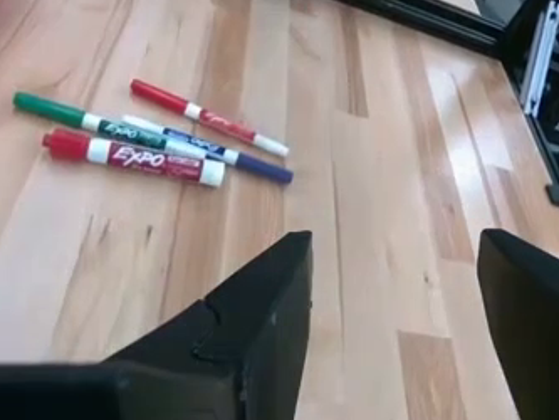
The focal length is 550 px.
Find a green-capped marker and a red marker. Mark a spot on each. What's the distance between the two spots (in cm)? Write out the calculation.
Green-capped marker: pixel (39, 106), depth ≈ 38.1 cm
Red marker: pixel (76, 148), depth ≈ 36.8 cm
Difference in the image plane ≈ 4.5 cm
Depth difference = 38.1 - 36.8 = 1.3 cm
Straight-line distance = sqrt(difference in the image plane^2 + depth difference^2) = sqrt(4.5^2 + 1.3^2) = 4.7 cm
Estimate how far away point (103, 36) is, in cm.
46.8
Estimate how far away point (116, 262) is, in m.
0.338
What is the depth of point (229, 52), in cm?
52.5
